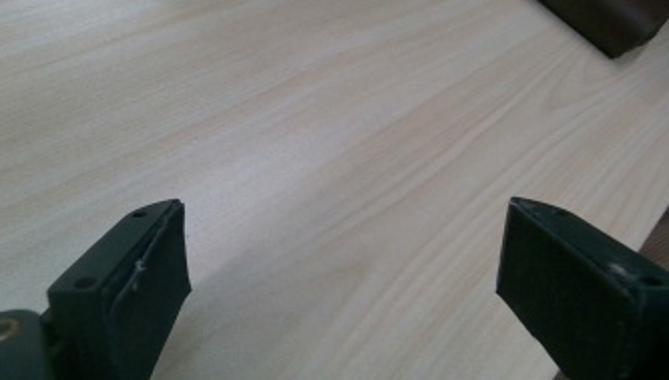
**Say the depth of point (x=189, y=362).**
about 12 centimeters

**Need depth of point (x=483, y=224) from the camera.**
about 18 centimeters

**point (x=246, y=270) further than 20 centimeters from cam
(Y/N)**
N

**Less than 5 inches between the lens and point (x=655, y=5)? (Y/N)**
N

